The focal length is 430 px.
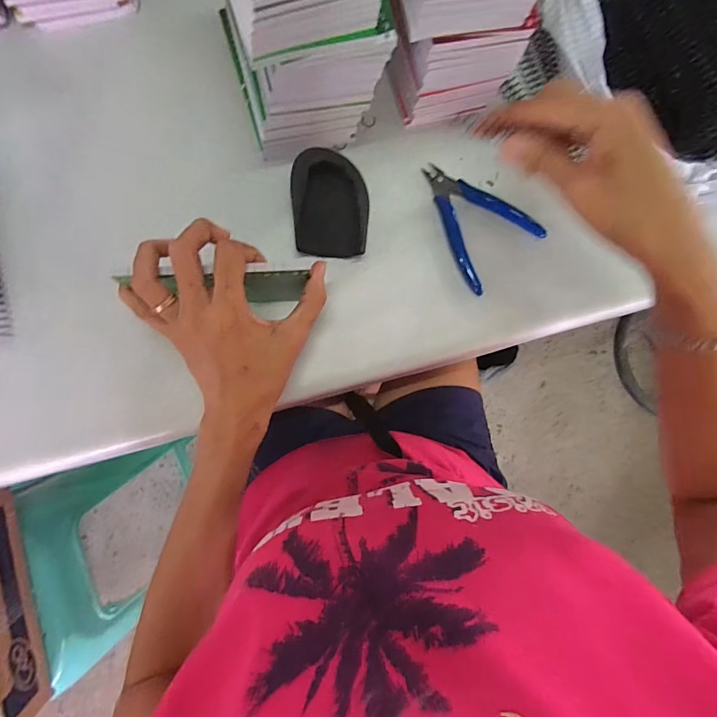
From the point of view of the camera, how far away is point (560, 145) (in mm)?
246

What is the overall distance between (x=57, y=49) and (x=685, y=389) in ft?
1.846

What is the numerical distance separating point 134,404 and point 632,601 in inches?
14.33

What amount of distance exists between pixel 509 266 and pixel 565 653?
0.973 feet

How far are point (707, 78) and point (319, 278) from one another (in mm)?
375

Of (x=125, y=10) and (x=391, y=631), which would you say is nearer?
(x=391, y=631)

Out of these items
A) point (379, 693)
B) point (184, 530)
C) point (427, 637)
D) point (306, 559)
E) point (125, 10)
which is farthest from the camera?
point (125, 10)

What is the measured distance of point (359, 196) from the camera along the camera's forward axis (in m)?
0.356

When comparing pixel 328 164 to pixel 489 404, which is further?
pixel 489 404

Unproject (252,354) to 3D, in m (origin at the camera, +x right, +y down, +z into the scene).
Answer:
(-0.073, -0.003, 0.300)

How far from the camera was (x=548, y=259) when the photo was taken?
37.8 cm

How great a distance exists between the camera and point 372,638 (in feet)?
0.692

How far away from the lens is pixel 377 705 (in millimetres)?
182

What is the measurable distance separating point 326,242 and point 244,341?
0.119 m

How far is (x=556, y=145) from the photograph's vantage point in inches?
9.76

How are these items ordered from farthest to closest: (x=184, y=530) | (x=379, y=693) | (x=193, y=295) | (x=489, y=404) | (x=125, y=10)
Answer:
(x=489, y=404)
(x=125, y=10)
(x=184, y=530)
(x=193, y=295)
(x=379, y=693)

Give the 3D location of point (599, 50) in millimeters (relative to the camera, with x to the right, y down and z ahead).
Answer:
(204, -261, 347)

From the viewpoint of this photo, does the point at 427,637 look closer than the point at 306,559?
Yes

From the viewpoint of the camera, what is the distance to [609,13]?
372 millimetres

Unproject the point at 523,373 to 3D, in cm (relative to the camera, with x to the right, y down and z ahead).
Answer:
(46.4, 3.9, 118.6)

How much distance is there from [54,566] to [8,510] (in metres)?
0.100

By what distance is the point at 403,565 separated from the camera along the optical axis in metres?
0.244

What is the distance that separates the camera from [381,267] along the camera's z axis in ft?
1.273
